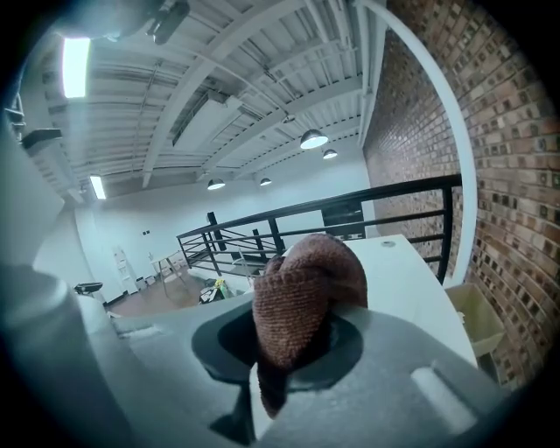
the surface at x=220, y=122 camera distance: 1.8 m.
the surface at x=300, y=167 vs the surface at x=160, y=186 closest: The surface at x=160, y=186.
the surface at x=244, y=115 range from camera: 2.2 m.
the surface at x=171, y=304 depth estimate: 1.7 m.
